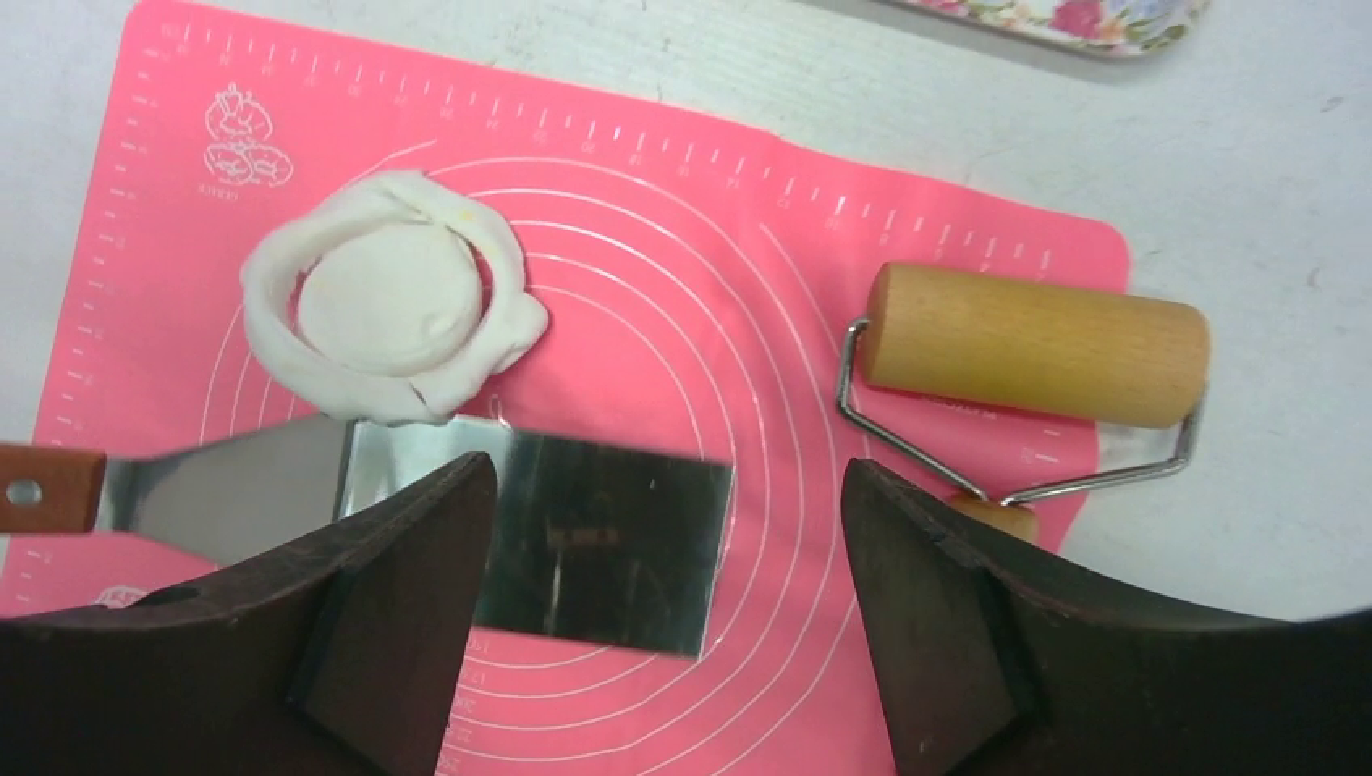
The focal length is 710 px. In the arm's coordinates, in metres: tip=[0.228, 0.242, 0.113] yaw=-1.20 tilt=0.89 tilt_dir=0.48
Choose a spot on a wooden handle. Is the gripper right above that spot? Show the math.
Wooden handle: at (49, 477)
Spot straight below the gripper: (710, 440)
Gap right in the picture ≈ -0.165 m
Gap up in the picture ≈ -0.006 m
Picture right, in the arm's axes = (cos(yaw), sin(yaw)) = (cos(-1.20), sin(-1.20)) = (0.362, -0.932)
Picture up, in the arm's axes = (-sin(yaw), cos(yaw)) = (0.932, 0.362)
Move = gap right × picture right + gap up × picture up = -0.165 × (0.362, -0.932) + (-0.006) × (0.932, 0.362) = (-0.065, 0.152) m
Target = tip + move = (0.228, 0.242) + (-0.065, 0.152) = (0.163, 0.394) m
Distance to move = √((-0.065)² + 0.152²) = 0.165 m
Lined up (within 0.02 m)? 0.165 ≥ 0.02, so no
